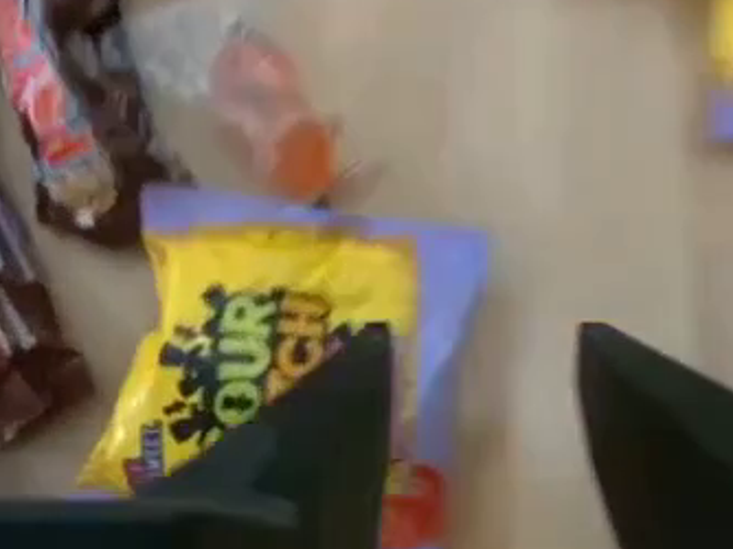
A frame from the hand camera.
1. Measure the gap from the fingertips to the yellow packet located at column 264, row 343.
approximately 5.8 centimeters
